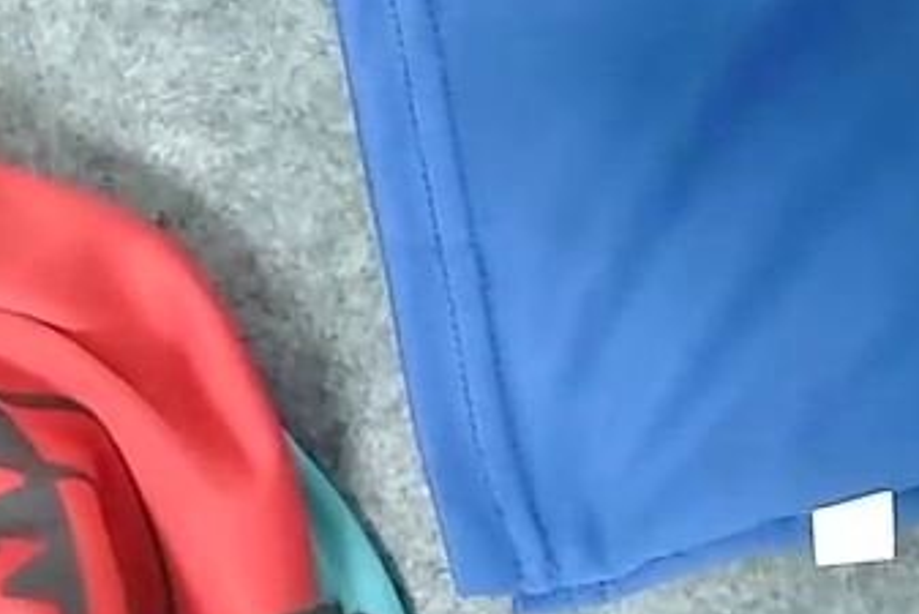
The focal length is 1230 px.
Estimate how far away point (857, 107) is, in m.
0.223
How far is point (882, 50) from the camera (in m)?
0.221
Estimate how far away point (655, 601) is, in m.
0.241
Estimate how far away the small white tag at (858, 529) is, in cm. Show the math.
Physical span ≈ 1.5 cm
Endpoints: (814, 529), (895, 529)
Span in pixels = 895 - 814 = 81 px
Distance from the camera = focal length * physical span / span in pixels = 1230 * 1.5 / 81 = 22.8 cm
